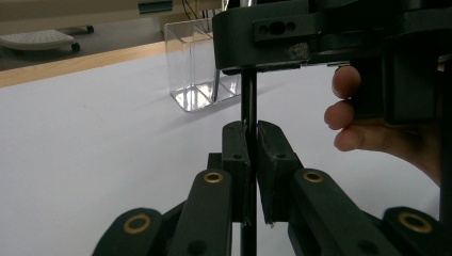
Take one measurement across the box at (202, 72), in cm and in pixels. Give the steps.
True span ~ 11.5 cm
Endpoints: (195, 20), (207, 106)
Apparent span = sqrt((207 - 195)**2 + (106 - 20)**2) = 87 px
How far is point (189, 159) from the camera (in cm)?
26.2
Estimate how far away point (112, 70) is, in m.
0.381
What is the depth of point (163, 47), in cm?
50.9
